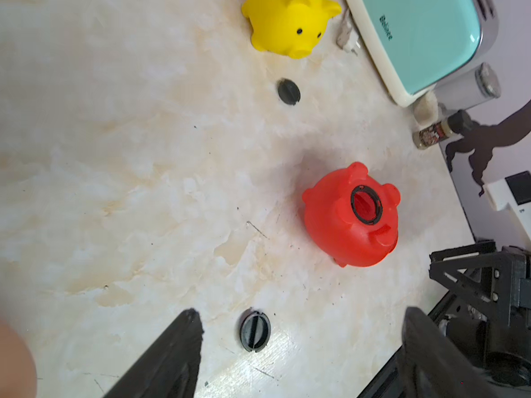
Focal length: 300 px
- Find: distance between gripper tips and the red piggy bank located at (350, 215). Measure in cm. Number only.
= 24
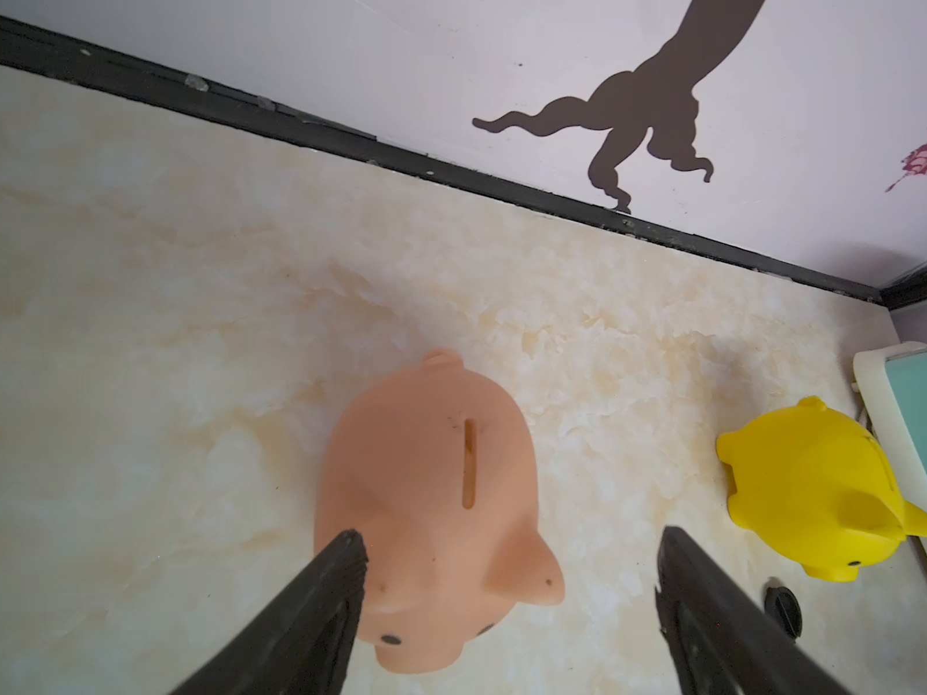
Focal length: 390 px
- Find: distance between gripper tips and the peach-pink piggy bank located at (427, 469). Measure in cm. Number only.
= 5
